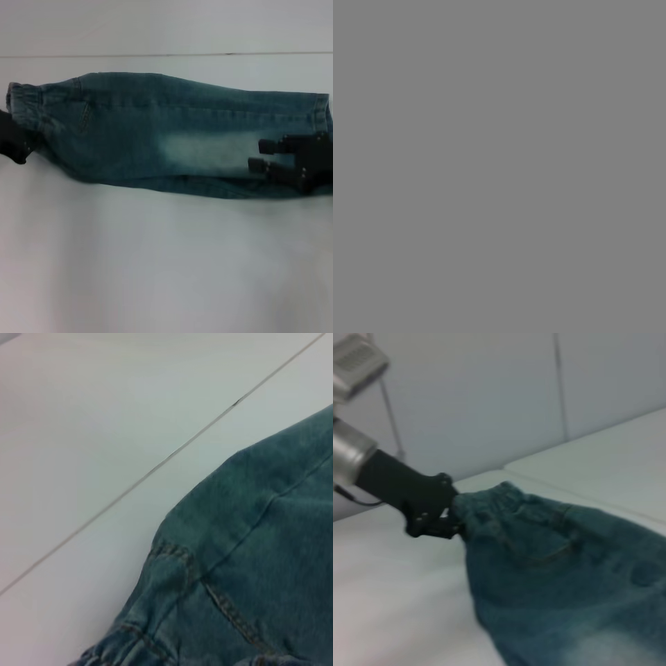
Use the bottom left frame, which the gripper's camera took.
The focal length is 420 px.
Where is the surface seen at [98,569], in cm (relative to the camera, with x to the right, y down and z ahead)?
(-5.6, 5.8, 34.8)

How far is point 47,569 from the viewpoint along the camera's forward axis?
0.360 metres

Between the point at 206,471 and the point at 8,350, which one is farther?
the point at 8,350

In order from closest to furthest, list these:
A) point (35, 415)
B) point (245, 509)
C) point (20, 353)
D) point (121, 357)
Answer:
point (245, 509), point (35, 415), point (121, 357), point (20, 353)

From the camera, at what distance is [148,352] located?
67.2 cm

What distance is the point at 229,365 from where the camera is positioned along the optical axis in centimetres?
58.2

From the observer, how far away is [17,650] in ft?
1.003

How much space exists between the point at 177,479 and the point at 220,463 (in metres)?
0.046

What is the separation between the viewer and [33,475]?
18.67 inches

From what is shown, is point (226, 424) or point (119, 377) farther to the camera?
point (119, 377)

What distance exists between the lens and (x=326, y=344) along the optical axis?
1.862 feet

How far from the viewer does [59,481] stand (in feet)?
1.490

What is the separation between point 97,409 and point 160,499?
224 millimetres

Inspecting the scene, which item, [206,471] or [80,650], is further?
[206,471]

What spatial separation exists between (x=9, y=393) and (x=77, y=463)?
0.893 feet

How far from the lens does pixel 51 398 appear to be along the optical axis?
0.618m

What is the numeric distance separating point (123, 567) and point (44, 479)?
0.567 feet

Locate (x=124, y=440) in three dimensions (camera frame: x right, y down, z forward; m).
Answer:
(-0.049, -0.068, 0.491)

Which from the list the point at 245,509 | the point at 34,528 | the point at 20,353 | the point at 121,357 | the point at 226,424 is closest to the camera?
the point at 245,509

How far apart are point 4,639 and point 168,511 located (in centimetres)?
16.8

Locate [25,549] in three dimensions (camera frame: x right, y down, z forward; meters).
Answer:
(-0.129, 0.045, 0.386)

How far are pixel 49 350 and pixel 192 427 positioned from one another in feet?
1.390

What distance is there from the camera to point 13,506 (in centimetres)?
43.9
